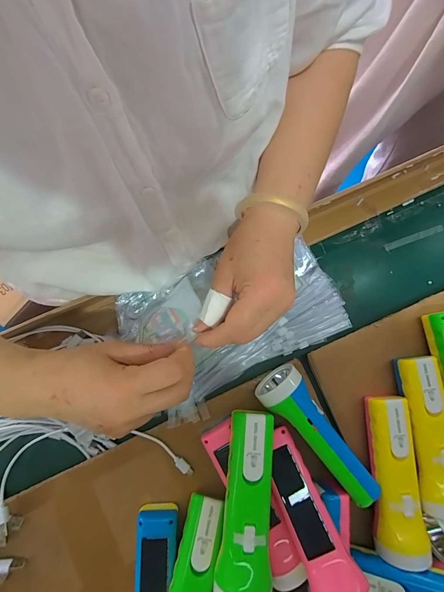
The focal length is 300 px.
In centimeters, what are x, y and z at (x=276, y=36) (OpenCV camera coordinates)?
(3.9, -18.3, 21.3)

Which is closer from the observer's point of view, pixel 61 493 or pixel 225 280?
pixel 225 280

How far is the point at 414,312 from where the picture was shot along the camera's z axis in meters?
0.371

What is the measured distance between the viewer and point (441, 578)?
11.40 inches

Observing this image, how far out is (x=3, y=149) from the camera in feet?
0.557

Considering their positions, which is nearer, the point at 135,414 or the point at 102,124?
the point at 102,124

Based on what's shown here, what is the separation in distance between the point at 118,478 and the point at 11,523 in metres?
0.115

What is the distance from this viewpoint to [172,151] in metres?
0.222

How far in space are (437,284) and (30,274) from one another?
0.500 m

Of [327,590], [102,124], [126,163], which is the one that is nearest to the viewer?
[102,124]

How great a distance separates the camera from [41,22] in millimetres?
143

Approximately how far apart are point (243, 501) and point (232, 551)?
4.2cm

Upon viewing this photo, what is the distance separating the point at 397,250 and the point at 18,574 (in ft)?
1.938

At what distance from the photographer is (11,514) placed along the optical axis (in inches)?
12.95

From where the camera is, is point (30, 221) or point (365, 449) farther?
point (365, 449)

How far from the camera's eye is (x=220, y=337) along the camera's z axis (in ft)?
0.779

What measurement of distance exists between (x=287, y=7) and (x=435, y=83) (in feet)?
1.238

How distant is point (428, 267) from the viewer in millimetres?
403

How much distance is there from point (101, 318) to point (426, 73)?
55.4cm

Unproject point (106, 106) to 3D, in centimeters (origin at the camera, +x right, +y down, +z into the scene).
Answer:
(-6.9, -11.4, 18.0)

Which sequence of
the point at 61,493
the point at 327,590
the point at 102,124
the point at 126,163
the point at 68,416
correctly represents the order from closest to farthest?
1. the point at 102,124
2. the point at 126,163
3. the point at 68,416
4. the point at 327,590
5. the point at 61,493

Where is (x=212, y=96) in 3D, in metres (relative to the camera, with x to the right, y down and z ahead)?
(-0.006, -0.135, 0.204)

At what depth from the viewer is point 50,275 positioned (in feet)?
1.098
